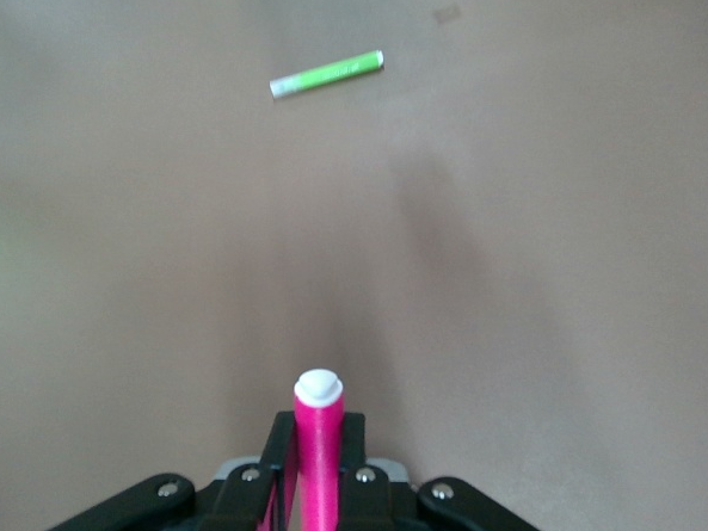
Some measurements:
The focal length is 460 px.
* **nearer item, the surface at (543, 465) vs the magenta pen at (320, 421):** magenta pen at (320, 421)
